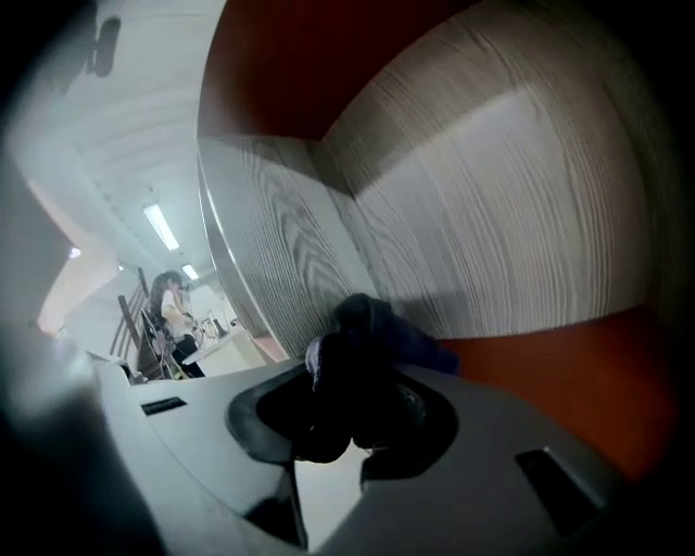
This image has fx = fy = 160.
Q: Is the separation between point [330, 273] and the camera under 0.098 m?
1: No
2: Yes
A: 1
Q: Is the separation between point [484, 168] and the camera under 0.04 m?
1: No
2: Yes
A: 1
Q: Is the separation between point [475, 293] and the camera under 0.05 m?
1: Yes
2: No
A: 2
